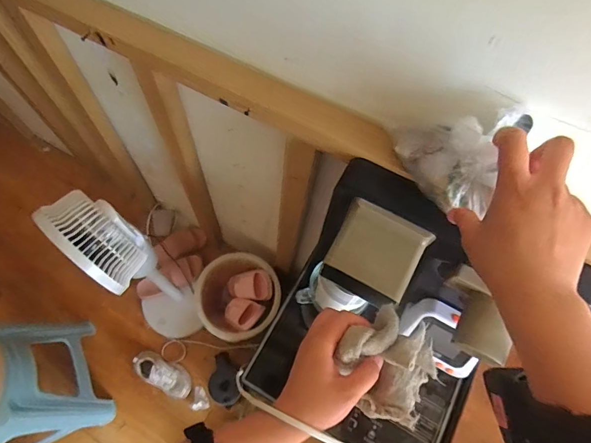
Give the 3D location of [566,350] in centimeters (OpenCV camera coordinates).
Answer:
(18.0, 8.6, 26.5)

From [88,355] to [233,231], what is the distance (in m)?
0.680

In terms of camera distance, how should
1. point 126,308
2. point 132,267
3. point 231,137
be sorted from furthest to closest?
point 126,308 → point 231,137 → point 132,267

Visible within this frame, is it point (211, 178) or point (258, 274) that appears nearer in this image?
point (211, 178)

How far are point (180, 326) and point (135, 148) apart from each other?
25.44 inches

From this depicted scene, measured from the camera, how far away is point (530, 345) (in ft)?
0.915

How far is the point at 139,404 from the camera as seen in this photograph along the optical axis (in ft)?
4.005

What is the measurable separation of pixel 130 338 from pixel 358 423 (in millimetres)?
977

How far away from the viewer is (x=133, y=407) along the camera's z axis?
121.7 centimetres

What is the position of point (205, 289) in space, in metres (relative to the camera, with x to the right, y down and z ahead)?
(-0.283, 0.212, 1.158)

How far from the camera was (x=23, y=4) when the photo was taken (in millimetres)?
643

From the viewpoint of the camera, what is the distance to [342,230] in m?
0.481

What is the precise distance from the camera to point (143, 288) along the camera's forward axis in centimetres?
130.8

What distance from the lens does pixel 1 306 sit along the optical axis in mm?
1302

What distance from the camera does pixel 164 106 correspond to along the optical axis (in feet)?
2.251

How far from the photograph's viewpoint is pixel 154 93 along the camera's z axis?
663 mm

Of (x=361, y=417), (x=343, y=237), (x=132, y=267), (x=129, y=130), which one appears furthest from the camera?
(x=129, y=130)

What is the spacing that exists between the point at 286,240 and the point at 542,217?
2.004 ft

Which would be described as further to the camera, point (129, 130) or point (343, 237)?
point (129, 130)

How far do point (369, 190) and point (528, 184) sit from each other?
424mm

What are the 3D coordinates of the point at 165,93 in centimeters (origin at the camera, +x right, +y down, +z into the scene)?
(-23.3, -22.9, 65.7)

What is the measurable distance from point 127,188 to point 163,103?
82.3 cm
